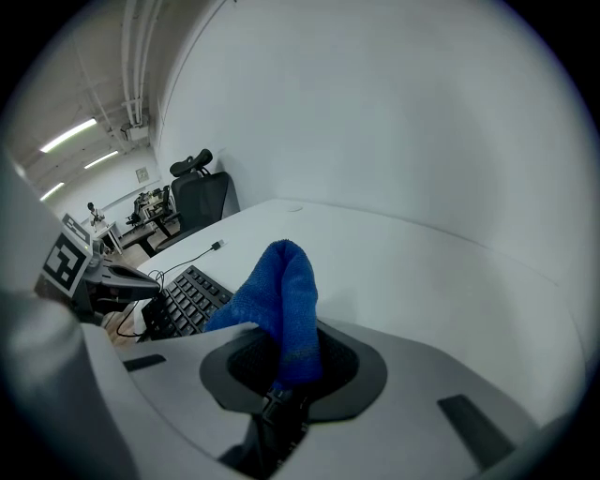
1. Point (168, 212) farther than point (220, 336) by?
Around 3.046 m deeper.
2. How far do you reckon point (204, 137) is from point (283, 177)?
It comes to 0.852 m.
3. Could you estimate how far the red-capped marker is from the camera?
This image doesn't seem to have a red-capped marker in it.
4. Please give distance of point (300, 322) from the keyboard at (187, 300).
Estimated: 0.184 m.
